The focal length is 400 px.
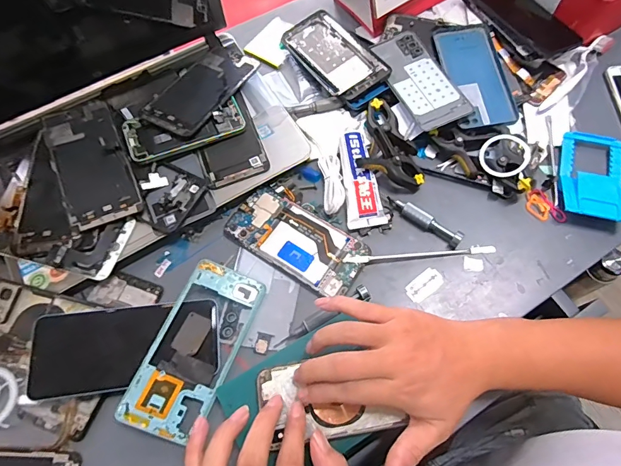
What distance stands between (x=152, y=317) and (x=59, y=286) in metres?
0.11

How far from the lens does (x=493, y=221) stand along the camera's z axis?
43.2 centimetres

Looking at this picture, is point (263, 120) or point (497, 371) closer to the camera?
point (497, 371)

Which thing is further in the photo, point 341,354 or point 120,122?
point 120,122

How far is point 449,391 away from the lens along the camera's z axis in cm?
31.6

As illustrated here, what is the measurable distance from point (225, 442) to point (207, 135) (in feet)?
1.07

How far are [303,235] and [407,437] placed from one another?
223 mm

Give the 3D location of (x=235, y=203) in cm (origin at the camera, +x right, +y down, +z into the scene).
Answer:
(-8.4, -3.4, 47.2)

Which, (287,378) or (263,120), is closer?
(287,378)

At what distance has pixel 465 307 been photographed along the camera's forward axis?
399 millimetres

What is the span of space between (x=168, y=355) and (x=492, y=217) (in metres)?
0.37

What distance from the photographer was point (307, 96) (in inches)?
20.87

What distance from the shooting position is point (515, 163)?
0.42 m

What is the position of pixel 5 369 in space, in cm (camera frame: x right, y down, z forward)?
(-28.6, 13.0, 41.2)

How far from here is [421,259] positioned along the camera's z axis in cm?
42.7

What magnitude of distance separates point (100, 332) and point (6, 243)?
0.15 m

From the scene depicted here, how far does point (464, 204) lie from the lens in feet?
1.45

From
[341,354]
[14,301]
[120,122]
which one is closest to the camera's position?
[341,354]

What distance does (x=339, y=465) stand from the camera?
312mm

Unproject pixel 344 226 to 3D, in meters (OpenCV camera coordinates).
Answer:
(0.041, -0.007, 0.446)

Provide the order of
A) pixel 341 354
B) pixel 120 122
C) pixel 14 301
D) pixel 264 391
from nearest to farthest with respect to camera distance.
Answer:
pixel 341 354 < pixel 264 391 < pixel 14 301 < pixel 120 122

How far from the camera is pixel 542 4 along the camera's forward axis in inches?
20.44

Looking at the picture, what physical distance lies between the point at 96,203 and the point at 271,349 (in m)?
0.24
